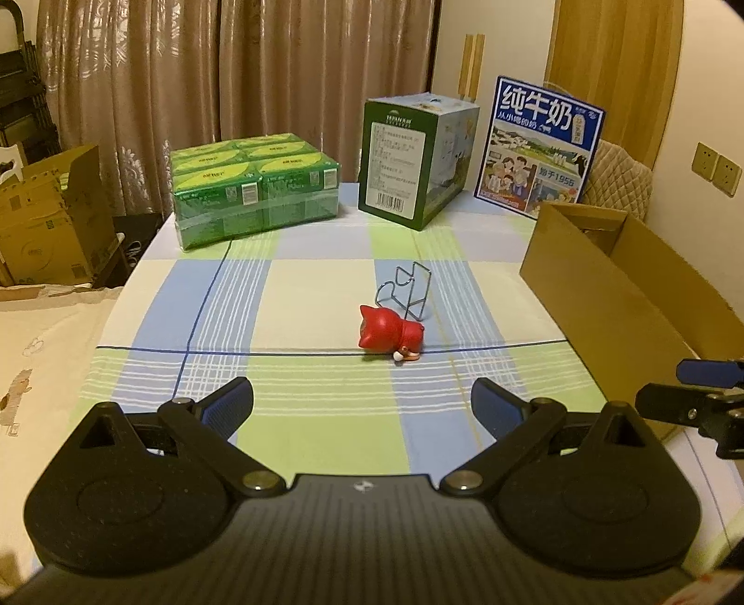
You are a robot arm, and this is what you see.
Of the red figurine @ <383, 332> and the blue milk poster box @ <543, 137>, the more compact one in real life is the red figurine.
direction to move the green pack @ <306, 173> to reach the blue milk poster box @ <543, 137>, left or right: right
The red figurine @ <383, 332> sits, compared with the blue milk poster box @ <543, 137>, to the left in the photo.
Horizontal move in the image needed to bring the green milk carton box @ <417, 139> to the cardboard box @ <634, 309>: right.
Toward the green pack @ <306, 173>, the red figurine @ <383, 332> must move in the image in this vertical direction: up.
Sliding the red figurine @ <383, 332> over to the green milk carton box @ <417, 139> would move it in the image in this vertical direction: up.
